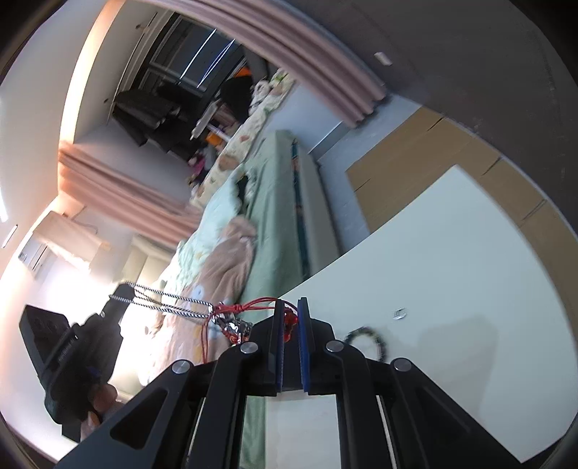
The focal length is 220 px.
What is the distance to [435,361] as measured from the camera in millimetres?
171

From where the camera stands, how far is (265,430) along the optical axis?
0.955 feet

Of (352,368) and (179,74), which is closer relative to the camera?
(352,368)

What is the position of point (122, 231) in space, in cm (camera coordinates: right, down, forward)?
(-204.8, -19.9, 216.8)

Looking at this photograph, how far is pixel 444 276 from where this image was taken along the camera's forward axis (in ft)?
0.677

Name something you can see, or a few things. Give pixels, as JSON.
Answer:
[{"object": "black-white cord", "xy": [162, 301]}, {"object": "red cord", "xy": [249, 307]}]

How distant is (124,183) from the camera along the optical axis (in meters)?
1.684

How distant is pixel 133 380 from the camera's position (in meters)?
1.521

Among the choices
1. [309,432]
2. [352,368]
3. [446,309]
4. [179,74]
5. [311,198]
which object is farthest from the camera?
[179,74]

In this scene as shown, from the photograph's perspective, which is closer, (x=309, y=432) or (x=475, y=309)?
(x=475, y=309)

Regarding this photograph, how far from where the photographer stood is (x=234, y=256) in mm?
700

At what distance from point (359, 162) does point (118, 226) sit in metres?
2.722

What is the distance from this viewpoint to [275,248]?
645 mm

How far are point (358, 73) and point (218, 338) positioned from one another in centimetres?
166.5

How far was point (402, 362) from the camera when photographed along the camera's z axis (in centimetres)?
6.7

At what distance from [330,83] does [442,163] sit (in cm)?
93.5

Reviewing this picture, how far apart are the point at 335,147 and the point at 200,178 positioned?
59.29 inches

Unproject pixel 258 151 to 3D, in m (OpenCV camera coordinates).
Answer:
(-0.218, -0.691, 1.482)
